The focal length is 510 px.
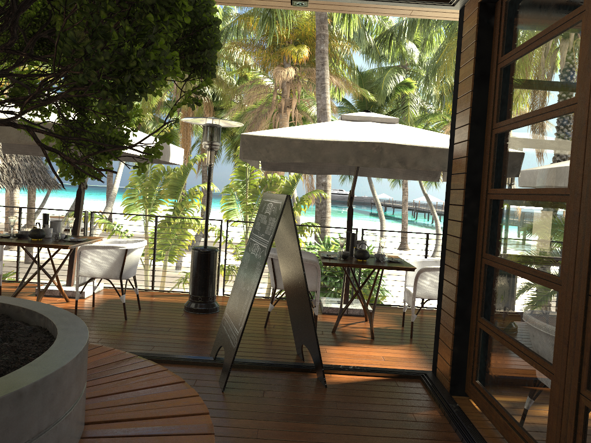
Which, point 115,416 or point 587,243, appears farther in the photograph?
point 587,243

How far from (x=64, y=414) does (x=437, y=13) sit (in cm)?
400

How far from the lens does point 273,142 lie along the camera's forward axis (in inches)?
169

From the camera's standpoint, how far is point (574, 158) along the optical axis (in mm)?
2469

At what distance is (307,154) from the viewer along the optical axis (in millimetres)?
4288

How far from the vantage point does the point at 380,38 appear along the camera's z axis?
75.6 feet

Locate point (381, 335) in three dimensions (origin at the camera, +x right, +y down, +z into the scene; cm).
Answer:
(88, 127, 525)

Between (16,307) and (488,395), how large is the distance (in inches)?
111

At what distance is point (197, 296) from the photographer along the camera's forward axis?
568 centimetres

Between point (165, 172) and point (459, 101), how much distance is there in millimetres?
8606

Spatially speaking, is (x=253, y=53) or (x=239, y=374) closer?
(x=239, y=374)

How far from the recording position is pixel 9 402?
1.33m

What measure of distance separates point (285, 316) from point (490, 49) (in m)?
3.51

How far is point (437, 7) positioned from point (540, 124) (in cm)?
161

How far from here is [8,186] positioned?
16.2 meters

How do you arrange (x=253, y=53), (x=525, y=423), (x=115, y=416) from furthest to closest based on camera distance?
1. (x=253, y=53)
2. (x=525, y=423)
3. (x=115, y=416)

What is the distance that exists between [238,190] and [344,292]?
22.7ft

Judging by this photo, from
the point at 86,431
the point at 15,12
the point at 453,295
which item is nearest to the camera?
the point at 15,12

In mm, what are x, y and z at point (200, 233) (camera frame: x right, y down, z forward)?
(-5189, 1212, 27966)

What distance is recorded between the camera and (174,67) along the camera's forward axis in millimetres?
1357

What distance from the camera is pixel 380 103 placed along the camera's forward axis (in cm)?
3136

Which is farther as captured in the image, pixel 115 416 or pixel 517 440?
pixel 517 440

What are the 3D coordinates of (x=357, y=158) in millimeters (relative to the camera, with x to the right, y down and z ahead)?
(520, -448, 4289)
